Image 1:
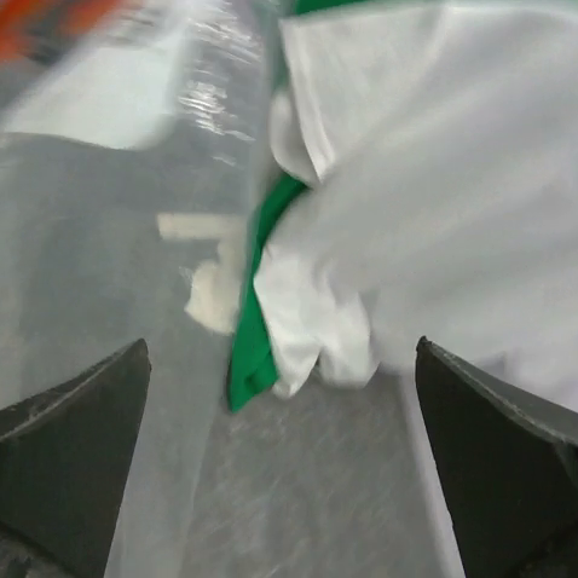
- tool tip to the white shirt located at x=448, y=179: 0.342 m
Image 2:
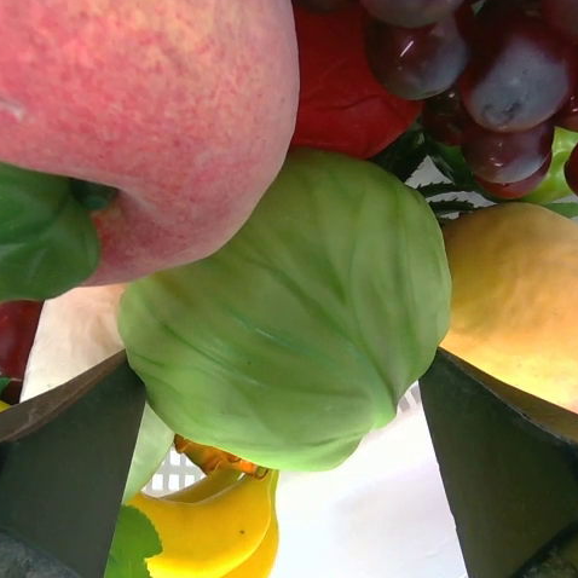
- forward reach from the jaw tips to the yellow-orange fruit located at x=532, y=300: 0.011 m
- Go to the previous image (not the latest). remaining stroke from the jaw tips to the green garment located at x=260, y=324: 0.237 m
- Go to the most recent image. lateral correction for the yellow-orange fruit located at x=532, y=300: right: 0.078 m
